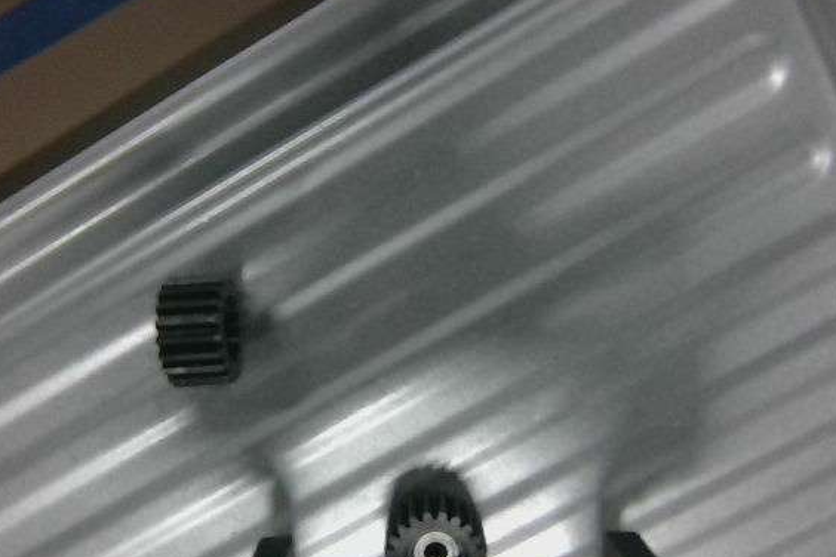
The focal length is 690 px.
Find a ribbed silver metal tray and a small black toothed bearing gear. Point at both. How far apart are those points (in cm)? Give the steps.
Ribbed silver metal tray: at (532, 209), depth ≈ 14.4 cm
Small black toothed bearing gear: at (438, 553), depth ≈ 14.6 cm
Gap in the image plane ≈ 7.5 cm
Depth gap = 14.6 − 14.4 = 0.2 cm
Total distance = √(gap in the image plane² + depth gap²) = √(7.5² + 0.2²) = 7.5 cm
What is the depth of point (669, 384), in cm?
14.9
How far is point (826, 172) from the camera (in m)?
0.142
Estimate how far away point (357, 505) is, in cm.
15.4
